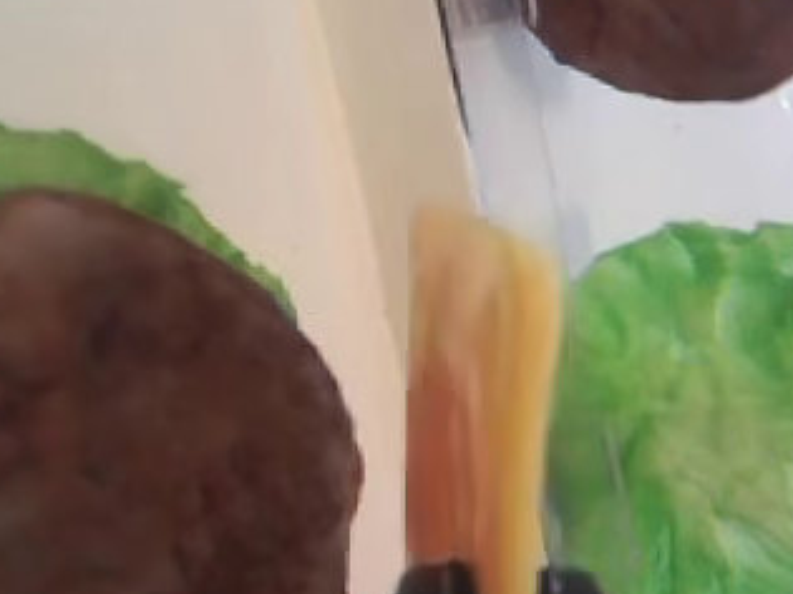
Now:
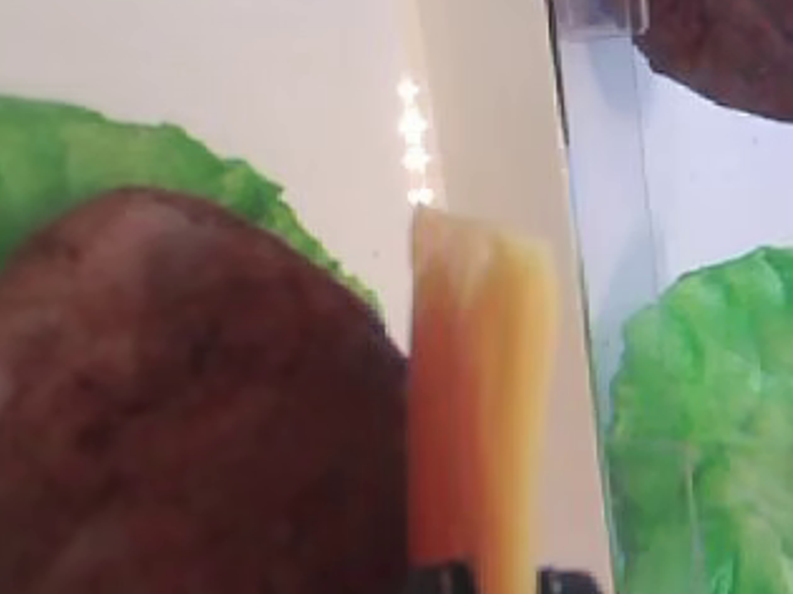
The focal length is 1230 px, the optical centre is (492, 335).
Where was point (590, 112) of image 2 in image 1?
[500, 106]
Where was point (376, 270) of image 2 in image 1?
[295, 263]
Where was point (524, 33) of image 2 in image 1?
[420, 34]
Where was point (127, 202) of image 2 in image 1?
[21, 201]
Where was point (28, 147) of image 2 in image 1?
out of view
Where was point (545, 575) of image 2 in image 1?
on the gripper
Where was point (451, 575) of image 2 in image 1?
on the gripper
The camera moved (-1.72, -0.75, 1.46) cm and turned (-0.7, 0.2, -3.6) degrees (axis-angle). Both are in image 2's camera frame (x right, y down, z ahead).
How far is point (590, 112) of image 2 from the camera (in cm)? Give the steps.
Match in image 1: (500, 106)
Lens distortion: small
With the camera's turn undone = (500, 106) rotated by (0.7, -0.2, 3.6) degrees = (511, 91)
Parallax in x = 511 - 590 = -79 px
Pixels from centre = 511 - 492 = 19 px
Depth = (focal length * move right - pixels from centre * move ahead) / parallax = (1230 * (-1.72) - 19 * 1.46) / (-79) = (-2115.6 - 27.74) / (-79) = -2143.34 / (-79) = 27.1 cm
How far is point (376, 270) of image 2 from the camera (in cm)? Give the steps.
Match in image 1: (295, 263)
Lens distortion: small
With the camera's turn undone = (295, 263) rotated by (0.7, -0.2, 3.6) degrees = (296, 235)
Parallax in x = 296 - 376 = -80 px
Pixels from centre = 296 - 492 = -196 px
Depth = (focal length * move right - pixels from centre * move ahead) / parallax = (1230 * (-1.72) - (-196) * 1.46) / (-80) = (-2115.6 - (-286.16)) / (-80) = -1829.44 / (-80) = 22.9 cm
